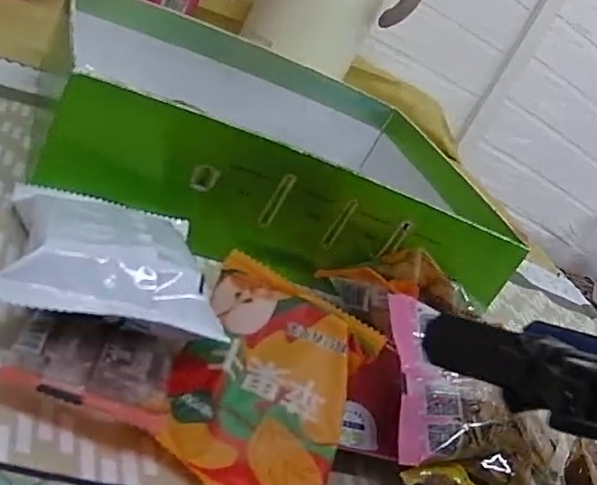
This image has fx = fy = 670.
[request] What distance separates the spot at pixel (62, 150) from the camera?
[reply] I'd say 274 mm.
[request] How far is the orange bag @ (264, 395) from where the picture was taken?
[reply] About 229 mm from the camera.
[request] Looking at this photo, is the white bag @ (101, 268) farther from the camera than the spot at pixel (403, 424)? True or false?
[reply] False
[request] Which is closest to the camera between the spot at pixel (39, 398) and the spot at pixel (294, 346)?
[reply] The closer one is the spot at pixel (39, 398).
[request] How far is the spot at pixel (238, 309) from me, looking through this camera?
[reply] Estimated at 248 mm.
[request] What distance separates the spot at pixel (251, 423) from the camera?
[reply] I'd estimate 223 mm.
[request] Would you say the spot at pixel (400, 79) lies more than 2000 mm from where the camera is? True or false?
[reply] False
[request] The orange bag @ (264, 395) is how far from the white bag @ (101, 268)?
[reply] My estimate is 71 mm.
